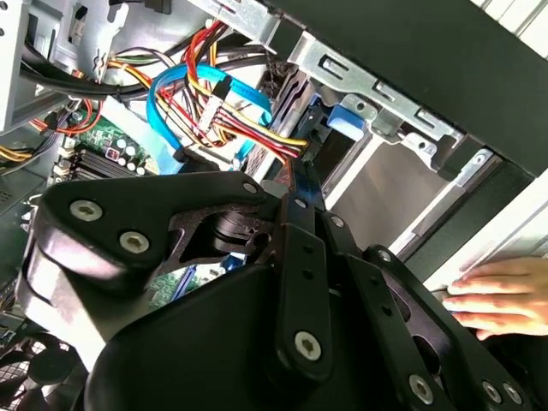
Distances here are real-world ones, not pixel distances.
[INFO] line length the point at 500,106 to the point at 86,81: 24.9 centimeters
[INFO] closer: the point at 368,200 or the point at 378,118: the point at 378,118
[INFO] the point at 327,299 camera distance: 7.9 centimeters
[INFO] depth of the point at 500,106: 13.5 centimeters
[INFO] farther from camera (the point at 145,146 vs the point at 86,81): the point at 86,81
